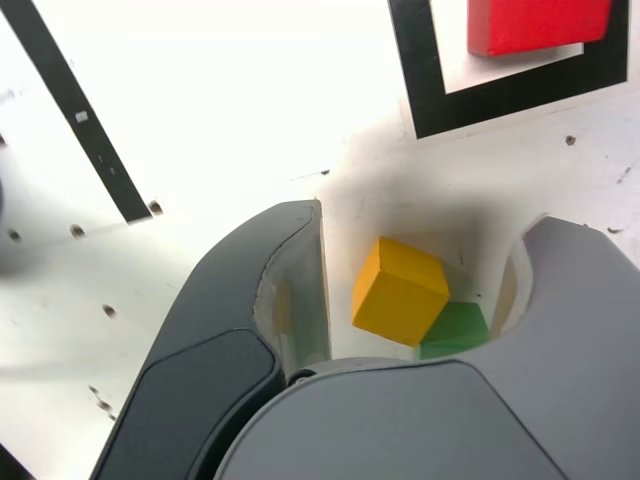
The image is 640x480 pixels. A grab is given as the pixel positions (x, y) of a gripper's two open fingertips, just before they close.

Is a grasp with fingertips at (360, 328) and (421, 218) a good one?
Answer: Yes

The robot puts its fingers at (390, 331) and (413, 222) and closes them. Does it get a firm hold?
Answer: Yes

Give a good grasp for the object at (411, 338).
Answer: [[359, 261], [492, 316]]

